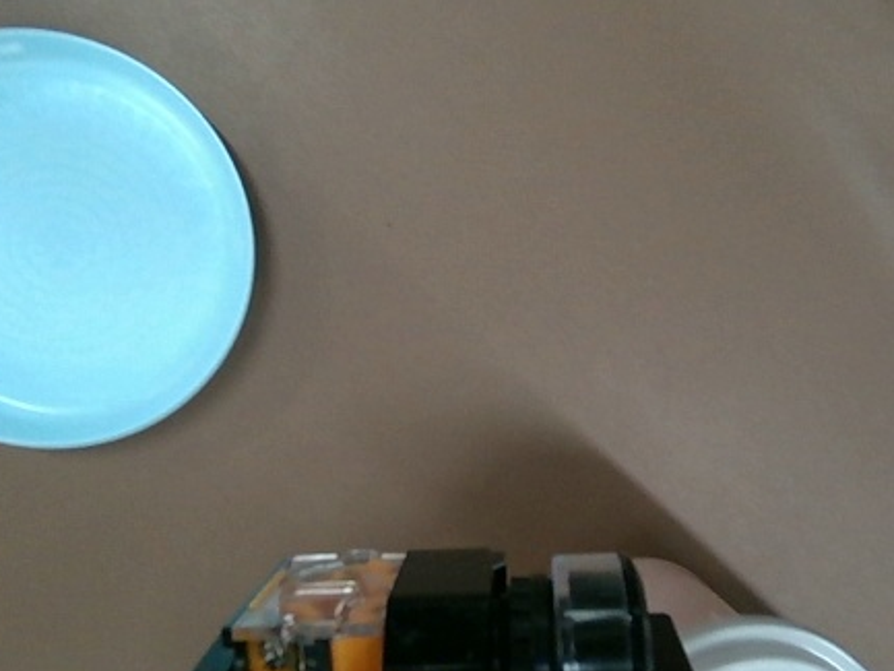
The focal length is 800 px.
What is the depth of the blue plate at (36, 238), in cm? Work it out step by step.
True span: about 18.7 cm
Edge pixels: (46, 32), (46, 446)
Span in pixels = 446 - 32 = 414 px
Depth = focal length * true span / span in pixels = 800 * 18.7 / 414 = 36.1 cm
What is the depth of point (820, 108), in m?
0.41
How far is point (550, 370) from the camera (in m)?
0.41
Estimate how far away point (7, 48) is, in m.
0.35
